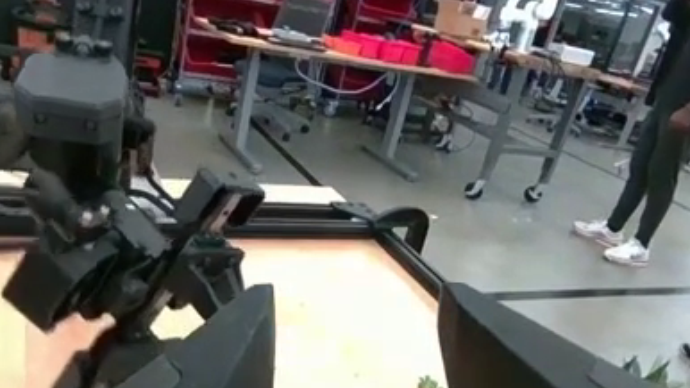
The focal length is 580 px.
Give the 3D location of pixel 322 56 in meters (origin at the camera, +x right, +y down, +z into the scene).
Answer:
(-0.132, -0.770, 3.253)

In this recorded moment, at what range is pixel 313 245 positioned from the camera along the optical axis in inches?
28.50

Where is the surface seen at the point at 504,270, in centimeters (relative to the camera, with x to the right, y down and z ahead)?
(74.6, 36.3, 277.6)

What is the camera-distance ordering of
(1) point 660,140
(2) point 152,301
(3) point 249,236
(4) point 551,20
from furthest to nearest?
(4) point 551,20, (1) point 660,140, (3) point 249,236, (2) point 152,301

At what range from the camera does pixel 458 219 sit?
10.664ft

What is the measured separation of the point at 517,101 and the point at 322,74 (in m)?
1.33

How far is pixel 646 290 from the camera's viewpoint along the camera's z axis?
2954mm

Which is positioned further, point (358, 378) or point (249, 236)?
point (249, 236)

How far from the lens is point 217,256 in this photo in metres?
0.34

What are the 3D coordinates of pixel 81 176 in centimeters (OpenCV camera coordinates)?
(-16.1, -1.1, 34.0)

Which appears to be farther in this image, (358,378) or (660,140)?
(660,140)

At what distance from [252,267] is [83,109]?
357 mm

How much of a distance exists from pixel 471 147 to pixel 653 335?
92.92 inches

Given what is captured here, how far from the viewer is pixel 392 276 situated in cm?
70.3

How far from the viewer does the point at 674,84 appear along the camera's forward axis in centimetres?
296.1

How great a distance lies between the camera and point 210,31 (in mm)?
3476

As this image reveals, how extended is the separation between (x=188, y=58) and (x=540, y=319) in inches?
109.51

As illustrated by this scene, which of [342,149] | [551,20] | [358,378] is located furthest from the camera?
[342,149]

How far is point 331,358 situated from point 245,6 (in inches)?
146.52

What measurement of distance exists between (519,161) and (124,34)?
4572mm

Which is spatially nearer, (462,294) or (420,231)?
(462,294)

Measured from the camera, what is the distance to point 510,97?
3551mm

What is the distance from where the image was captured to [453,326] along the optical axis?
98mm
